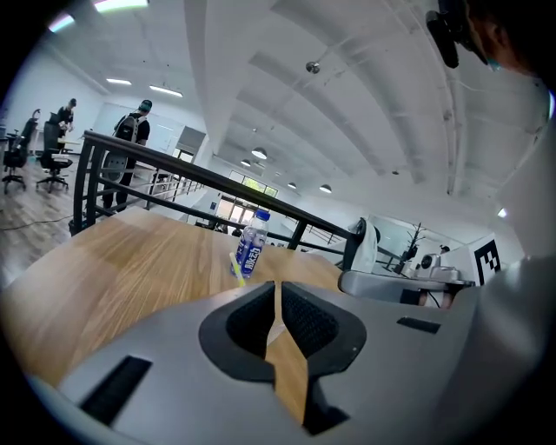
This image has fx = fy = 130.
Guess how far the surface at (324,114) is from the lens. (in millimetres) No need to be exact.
Approx. 2841 millimeters.

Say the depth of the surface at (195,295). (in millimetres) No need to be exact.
Approx. 236 millimeters.

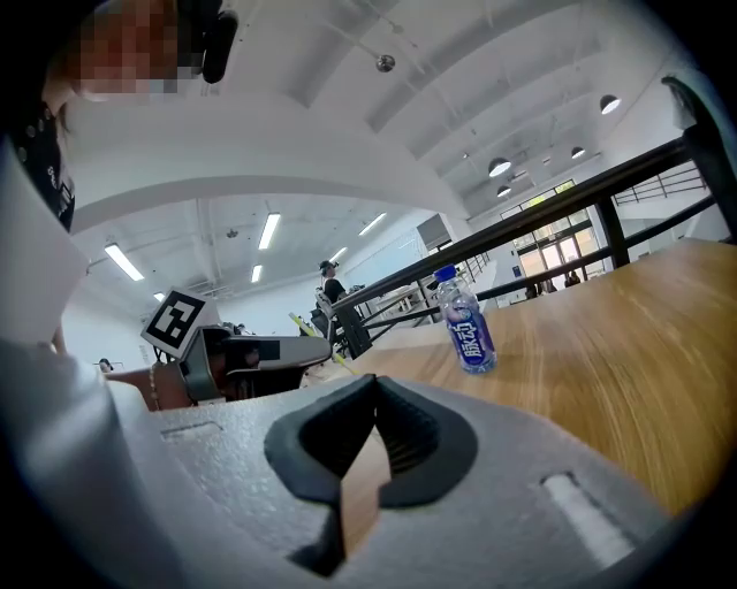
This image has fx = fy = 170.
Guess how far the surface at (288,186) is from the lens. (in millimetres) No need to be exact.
Approx. 1435 millimeters.

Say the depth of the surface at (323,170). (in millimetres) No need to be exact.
Approx. 1589 millimeters.

